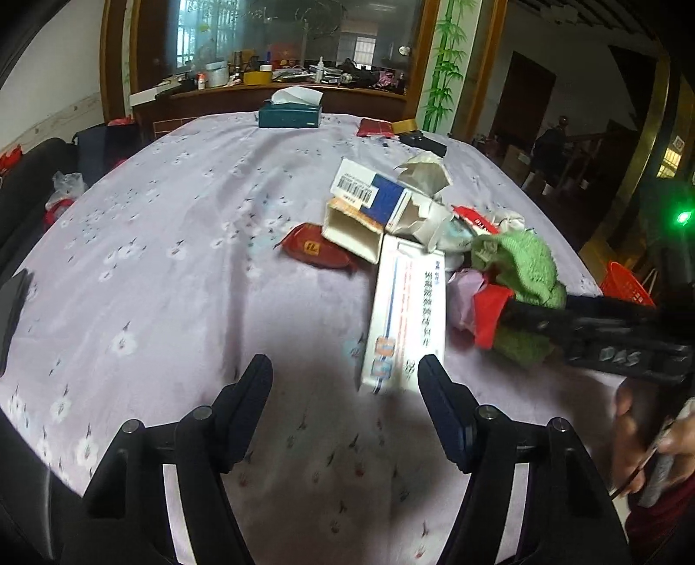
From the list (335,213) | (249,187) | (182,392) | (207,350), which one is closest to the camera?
(182,392)

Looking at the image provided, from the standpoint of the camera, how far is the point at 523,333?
5.94 inches

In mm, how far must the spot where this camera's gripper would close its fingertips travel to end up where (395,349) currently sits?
43

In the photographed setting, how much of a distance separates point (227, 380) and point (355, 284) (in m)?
0.125

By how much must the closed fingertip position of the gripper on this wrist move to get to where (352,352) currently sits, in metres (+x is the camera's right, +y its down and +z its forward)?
(0.005, 0.007, 0.045)

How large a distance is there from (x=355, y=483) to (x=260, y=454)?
0.052m

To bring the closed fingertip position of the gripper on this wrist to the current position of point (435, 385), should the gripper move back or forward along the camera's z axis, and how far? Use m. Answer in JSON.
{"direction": "back", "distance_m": 0.042}

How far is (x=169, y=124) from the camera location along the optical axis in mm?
805

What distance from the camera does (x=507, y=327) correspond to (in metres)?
0.155

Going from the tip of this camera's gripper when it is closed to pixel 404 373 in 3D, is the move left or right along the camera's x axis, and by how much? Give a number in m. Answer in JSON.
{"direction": "right", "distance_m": 0.036}

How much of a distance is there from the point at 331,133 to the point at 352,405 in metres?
0.558

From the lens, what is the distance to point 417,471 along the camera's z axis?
0.400 feet

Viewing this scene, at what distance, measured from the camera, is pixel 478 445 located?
6.1cm

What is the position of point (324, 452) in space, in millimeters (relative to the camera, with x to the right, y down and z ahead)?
(-11, 88, 125)

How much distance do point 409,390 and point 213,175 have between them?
37.4 centimetres

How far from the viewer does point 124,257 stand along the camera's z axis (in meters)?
0.204

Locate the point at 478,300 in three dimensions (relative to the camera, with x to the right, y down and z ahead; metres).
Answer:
(0.090, 0.007, 0.164)

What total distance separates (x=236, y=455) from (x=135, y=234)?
11.27 inches

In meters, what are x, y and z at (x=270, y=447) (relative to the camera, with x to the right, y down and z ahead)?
(-0.041, 0.086, 0.123)

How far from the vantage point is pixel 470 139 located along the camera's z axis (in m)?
0.868

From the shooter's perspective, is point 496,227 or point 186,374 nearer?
point 186,374

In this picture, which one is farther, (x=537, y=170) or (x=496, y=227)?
(x=537, y=170)

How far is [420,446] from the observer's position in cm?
13.4

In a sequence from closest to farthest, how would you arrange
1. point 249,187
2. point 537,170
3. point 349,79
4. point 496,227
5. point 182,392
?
point 182,392 < point 496,227 < point 249,187 < point 349,79 < point 537,170

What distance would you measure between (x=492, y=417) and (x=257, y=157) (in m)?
0.432

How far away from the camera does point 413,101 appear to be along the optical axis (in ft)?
2.578

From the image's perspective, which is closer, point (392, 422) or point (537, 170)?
point (392, 422)
